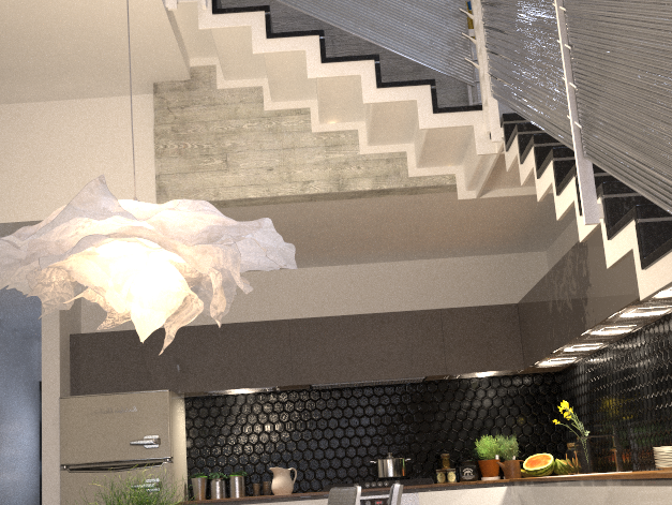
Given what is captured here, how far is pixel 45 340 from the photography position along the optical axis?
719 cm

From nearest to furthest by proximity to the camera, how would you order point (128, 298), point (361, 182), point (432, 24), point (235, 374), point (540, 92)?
point (128, 298)
point (540, 92)
point (432, 24)
point (361, 182)
point (235, 374)

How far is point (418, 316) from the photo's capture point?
751 cm

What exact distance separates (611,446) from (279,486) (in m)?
2.55

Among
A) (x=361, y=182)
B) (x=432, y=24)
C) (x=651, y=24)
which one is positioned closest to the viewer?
(x=651, y=24)

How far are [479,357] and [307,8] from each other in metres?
3.31

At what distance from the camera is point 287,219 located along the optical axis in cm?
651

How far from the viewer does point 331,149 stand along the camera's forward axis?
6035 mm

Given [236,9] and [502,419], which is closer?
[236,9]

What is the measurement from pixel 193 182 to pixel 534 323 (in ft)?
8.94

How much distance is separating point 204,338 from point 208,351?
11cm

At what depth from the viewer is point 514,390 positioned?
7.71m

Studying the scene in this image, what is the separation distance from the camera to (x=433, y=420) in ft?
25.1

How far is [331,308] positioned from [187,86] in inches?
98.4

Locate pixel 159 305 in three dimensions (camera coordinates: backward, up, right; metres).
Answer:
(-3.32, -0.18, -0.62)

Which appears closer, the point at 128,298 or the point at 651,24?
the point at 651,24

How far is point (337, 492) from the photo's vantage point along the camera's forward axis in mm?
3803

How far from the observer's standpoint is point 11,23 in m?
5.28

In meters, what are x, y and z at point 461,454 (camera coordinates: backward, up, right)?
(-7.58, -1.62, 1.01)

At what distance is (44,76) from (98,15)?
0.89m

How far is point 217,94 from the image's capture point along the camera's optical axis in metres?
6.13

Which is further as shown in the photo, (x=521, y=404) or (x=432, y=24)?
(x=521, y=404)

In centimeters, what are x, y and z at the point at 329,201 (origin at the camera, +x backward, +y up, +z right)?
(-616, 33, -4)
